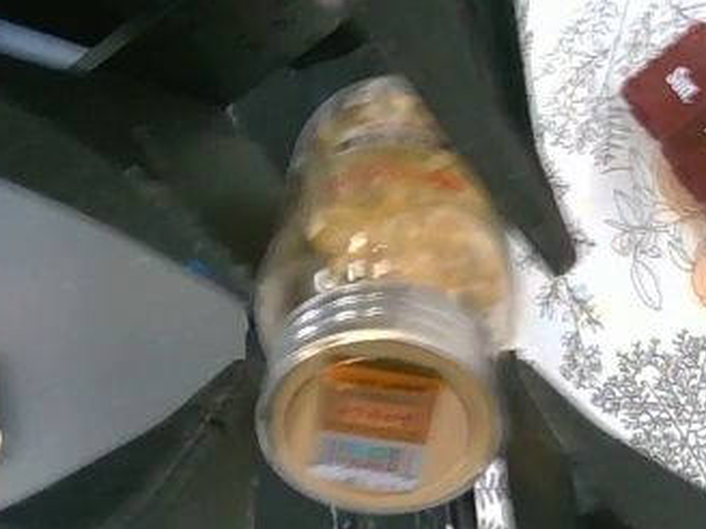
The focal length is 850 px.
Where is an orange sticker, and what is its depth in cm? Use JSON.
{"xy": [371, 403], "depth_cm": 13.4}
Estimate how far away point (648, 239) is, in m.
0.320
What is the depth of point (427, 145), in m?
0.169
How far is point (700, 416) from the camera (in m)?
0.299
